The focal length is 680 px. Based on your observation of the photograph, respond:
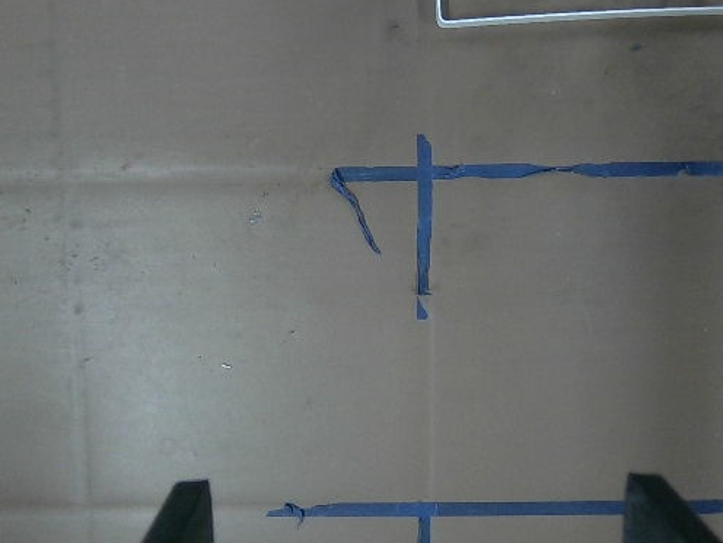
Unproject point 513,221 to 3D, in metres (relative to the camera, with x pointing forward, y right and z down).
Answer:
(0.467, 0.105, -0.035)

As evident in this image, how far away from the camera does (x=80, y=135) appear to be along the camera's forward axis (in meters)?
0.47

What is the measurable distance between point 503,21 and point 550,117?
0.235ft

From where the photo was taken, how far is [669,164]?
0.46 metres

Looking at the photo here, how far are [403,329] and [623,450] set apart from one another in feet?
0.59

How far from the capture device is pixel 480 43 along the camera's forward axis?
1.487ft

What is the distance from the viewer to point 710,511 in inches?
19.23

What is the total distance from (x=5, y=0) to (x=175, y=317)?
9.63 inches

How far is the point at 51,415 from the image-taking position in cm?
48.9

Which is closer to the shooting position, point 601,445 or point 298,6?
point 298,6

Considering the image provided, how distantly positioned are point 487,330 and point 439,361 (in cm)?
4.0

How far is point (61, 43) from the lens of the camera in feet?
1.50

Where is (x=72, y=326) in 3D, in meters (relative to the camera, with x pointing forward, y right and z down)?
(0.481, -0.204, 0.039)

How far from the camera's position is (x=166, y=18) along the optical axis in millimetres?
455

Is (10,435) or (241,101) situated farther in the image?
(10,435)

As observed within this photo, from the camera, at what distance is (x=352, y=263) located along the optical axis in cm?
47.3

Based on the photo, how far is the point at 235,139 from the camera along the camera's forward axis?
1.522 feet

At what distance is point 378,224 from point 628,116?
0.19 meters

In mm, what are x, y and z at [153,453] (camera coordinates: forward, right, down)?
(491, -149, 130)

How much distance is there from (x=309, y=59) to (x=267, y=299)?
16.8 centimetres
